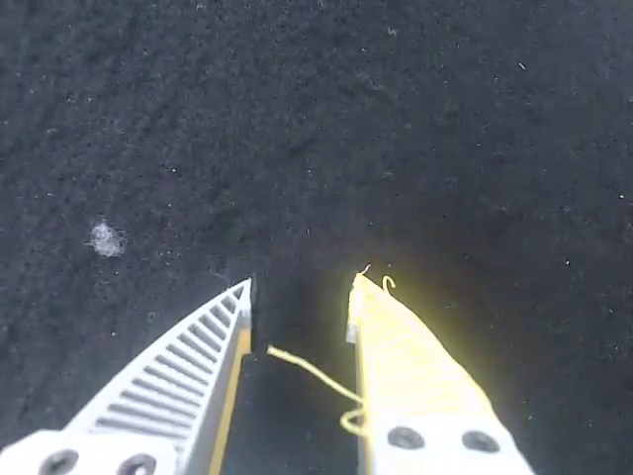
**Question:** Say the depth of the point at <412, 58>. Report lengths in mm. Reply in plain English.
**Answer:** That's 203 millimeters.

**Question:** Depth of the point at <622, 151> from the viewer in mm? Reply in plain English.
**Answer:** Estimated at 215 millimeters.

**Question:** Is it the point at <533, 100> or the point at <141, 371> that's farther from the camera? Reply in plain English.
**Answer:** The point at <533, 100> sits farther back.

**Question:** What is the distance between the point at <141, 371> and the point at <268, 19>, measured point to point in mm? Reply in plain English.
**Answer:** About 154 millimeters apart.

**Question:** In three-dimensional space, how far apart are the point at <412, 58> and the point at <533, 100> in mm? Reply in plain English.
**Answer:** Best guess: 61 millimeters.

**Question:** Say the depth of the point at <483, 126>. Report lengths in mm. Reply in plain English.
**Answer:** 202 millimeters, roughly.

